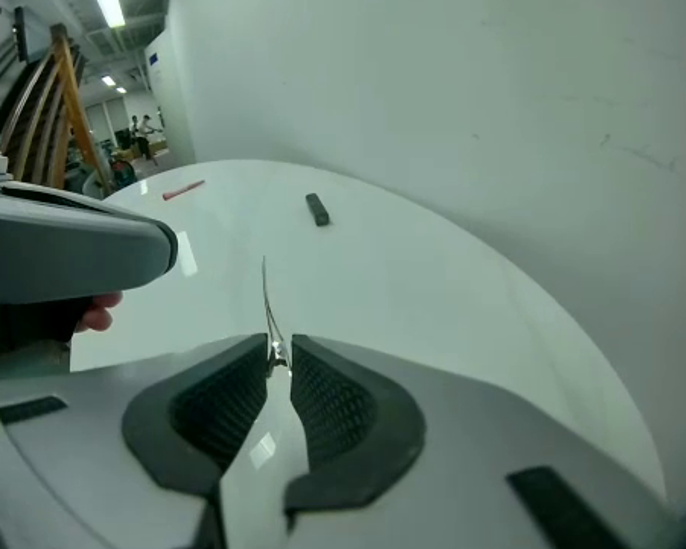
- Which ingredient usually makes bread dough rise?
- Yeast
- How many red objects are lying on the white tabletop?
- There is one red object on the tabletop.
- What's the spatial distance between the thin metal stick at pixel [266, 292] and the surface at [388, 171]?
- 0.316 m
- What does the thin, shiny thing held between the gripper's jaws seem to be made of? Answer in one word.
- Metal
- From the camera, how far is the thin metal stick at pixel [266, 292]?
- 0.250 m
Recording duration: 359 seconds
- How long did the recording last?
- 359 seconds
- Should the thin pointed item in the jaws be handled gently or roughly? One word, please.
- Gently
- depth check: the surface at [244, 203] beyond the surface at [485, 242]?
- yes
